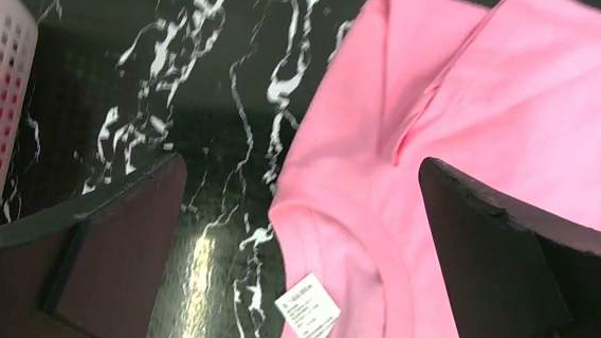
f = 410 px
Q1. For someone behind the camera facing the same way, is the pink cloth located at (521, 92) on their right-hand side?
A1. yes

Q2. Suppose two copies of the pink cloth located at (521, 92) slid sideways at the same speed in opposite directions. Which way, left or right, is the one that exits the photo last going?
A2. left

